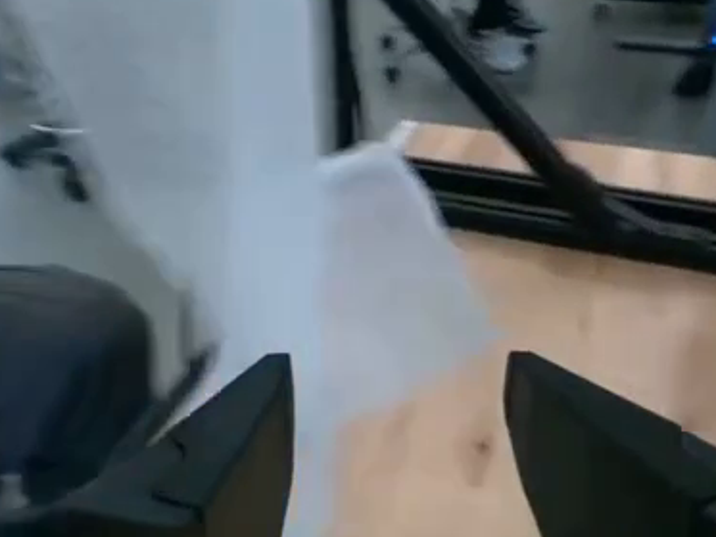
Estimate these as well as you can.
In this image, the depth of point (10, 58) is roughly 255.6 cm.
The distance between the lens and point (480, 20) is 234.0 cm.
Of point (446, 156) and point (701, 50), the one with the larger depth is point (701, 50).
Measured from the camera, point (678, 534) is 6.1 cm away.
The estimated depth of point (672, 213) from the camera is 49.9 cm.
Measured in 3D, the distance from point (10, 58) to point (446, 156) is 259.0 cm.
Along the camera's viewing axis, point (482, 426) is 36.4 cm out.
